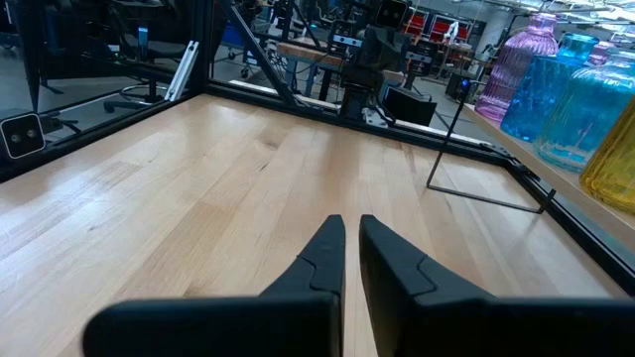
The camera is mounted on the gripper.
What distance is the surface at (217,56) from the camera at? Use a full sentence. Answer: The surface at (217,56) lies at roughly 32.1 inches from the camera.
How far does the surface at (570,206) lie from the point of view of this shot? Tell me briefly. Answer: The surface at (570,206) sits 21.2 inches from the camera.
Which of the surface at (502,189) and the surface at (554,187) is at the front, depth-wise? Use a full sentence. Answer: Comparing the surface at (502,189) with the surface at (554,187), the nearer to the camera is the surface at (554,187).
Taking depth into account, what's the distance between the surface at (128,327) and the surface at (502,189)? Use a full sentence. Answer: The surface at (502,189) lies at a distance from the surface at (128,327) of about 26.8 inches.
